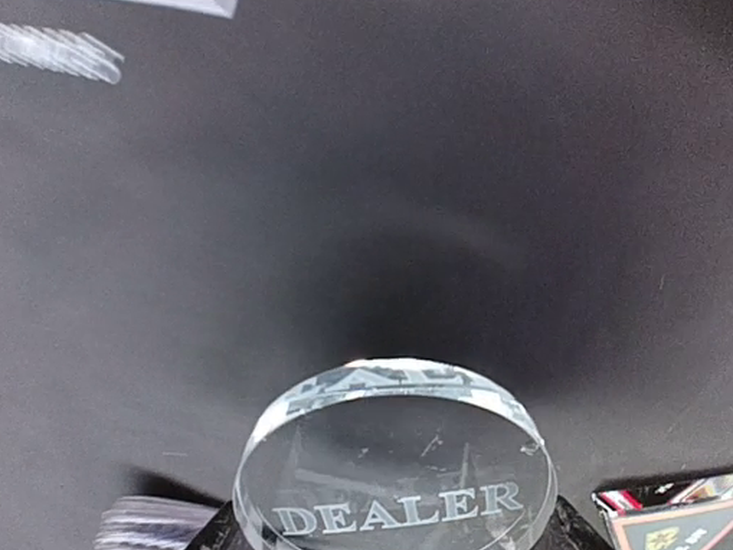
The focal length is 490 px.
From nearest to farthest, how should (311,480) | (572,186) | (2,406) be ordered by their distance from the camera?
(311,480) < (572,186) < (2,406)

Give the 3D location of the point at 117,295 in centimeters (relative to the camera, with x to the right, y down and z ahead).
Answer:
(-6.1, 0.5, 11.0)

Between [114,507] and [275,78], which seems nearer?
[275,78]

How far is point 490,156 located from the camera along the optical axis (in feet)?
0.310

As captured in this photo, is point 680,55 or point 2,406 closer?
point 680,55

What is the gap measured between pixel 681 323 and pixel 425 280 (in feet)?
0.218

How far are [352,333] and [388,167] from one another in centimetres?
3.7

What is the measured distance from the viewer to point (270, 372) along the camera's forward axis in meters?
0.114

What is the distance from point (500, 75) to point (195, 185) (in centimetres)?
6.7

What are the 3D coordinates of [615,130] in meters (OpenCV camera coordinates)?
(0.052, -0.030, 0.091)

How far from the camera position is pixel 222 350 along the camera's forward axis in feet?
0.369

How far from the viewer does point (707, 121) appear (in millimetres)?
88

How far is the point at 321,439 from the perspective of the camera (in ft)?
0.244

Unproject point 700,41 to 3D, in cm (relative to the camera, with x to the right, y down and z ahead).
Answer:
(7.3, -5.2, 8.2)

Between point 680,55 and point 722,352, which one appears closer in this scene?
point 680,55

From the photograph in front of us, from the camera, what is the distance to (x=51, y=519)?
0.143 m

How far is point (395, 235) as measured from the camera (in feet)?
0.332

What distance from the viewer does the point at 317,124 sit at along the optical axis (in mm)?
94

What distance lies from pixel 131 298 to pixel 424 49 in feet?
0.284

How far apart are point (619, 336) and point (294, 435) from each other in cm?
7.9

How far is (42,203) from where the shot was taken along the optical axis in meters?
0.103

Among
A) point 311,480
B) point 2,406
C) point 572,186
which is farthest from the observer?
point 2,406

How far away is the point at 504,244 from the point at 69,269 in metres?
0.104
